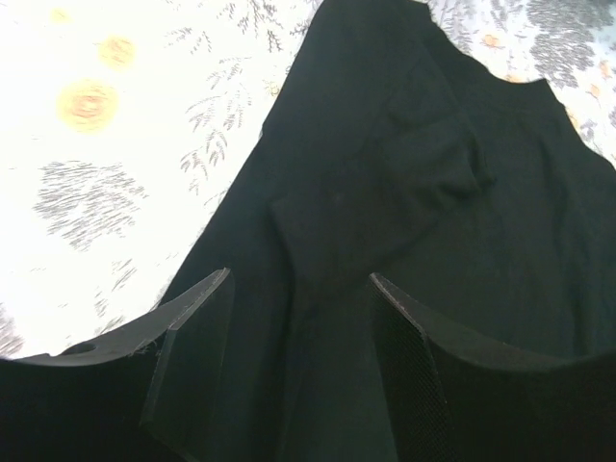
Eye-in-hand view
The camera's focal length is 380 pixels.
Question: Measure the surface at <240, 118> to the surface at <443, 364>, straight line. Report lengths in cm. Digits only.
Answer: 22.0

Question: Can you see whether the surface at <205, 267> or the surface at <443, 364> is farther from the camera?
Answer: surface at <205, 267>

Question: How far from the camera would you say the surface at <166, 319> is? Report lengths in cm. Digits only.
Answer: 9.4

